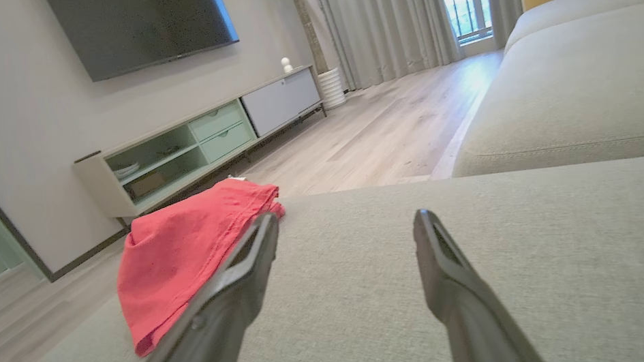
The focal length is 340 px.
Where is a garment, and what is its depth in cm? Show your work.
Position in the image: (184, 246)
Edge pixels: (121, 308), (245, 179)
Size in the image = √((245 − 121)² + (308 − 179)²) = 179 px
Physical size ≈ 21.9 cm
Depth = focal length × physical size ÷ size in the image = 340 × 21.9 ÷ 179 = 41.6 cm
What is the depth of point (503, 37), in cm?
311.4
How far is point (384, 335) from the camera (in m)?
0.232
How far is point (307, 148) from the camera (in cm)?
238.5
